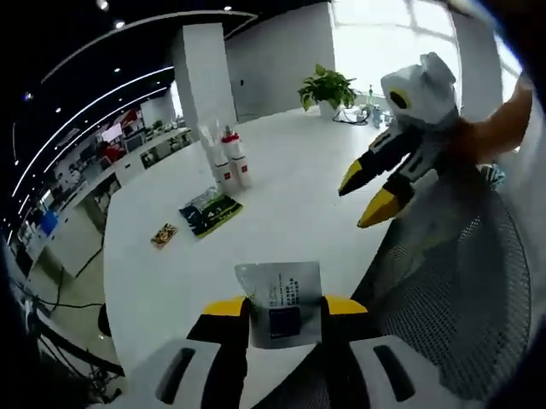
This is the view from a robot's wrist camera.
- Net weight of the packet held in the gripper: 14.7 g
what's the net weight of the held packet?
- The held packet has a net weight of 14.7 g.
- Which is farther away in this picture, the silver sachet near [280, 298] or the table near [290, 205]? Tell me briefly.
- The table is further.
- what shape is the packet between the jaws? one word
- Rectangular
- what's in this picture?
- A wrist-view shot of a gripper with yellow-tipped jaws holding a silvery packet over a white table, with other packets, red-and-white bottles, a potted plant and a second gripper in view.
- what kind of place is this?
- It looks like an indoor office or lab space with a dark ceiling and strip lights.
